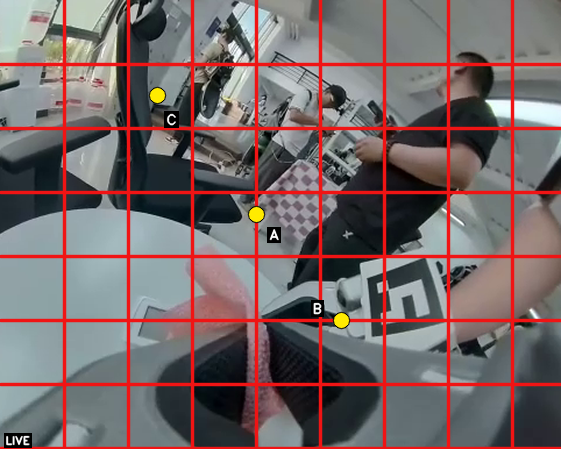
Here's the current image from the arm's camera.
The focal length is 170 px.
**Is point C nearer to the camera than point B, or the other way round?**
Point B.

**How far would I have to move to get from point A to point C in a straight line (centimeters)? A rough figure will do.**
302 centimetres.

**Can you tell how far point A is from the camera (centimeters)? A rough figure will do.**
190 centimetres.

